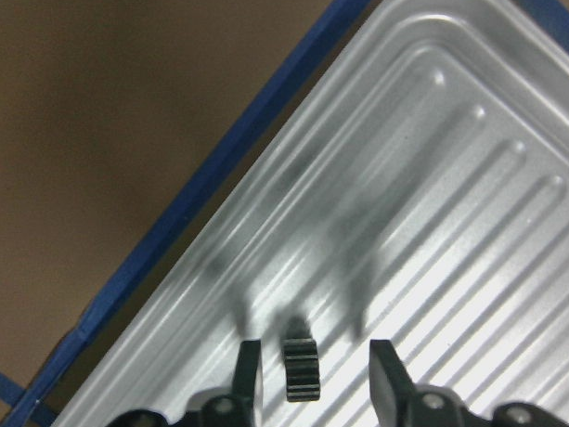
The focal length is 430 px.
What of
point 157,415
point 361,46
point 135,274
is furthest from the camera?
point 135,274

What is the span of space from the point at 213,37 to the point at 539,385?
0.18 metres

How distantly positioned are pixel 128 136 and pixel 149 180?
1.7 centimetres

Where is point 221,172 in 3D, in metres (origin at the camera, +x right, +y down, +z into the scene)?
(-0.023, -0.015, 0.159)

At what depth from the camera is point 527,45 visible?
14.5cm

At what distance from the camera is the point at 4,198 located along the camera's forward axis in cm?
16.1

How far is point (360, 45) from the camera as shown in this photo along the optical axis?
143mm

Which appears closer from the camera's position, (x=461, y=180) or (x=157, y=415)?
(x=157, y=415)

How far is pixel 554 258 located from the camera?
16.4cm

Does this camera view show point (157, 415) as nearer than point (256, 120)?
Yes

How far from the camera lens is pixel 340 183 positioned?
158 millimetres

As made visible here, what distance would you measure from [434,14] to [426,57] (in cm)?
1.4

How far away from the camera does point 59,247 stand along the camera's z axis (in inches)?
6.48

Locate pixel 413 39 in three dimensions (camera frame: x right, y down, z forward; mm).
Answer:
(44, -60, 147)

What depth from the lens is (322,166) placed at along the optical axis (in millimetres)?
156

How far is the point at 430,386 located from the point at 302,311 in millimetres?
59

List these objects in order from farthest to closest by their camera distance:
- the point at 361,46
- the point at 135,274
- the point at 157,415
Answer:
1. the point at 135,274
2. the point at 361,46
3. the point at 157,415

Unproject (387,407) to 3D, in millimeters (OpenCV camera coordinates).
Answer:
(31, 59, 130)

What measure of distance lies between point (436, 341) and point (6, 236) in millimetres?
171

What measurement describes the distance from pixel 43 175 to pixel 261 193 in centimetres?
8.2

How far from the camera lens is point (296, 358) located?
16.3 cm

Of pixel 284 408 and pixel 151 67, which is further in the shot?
pixel 284 408

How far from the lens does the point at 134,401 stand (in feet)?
0.56
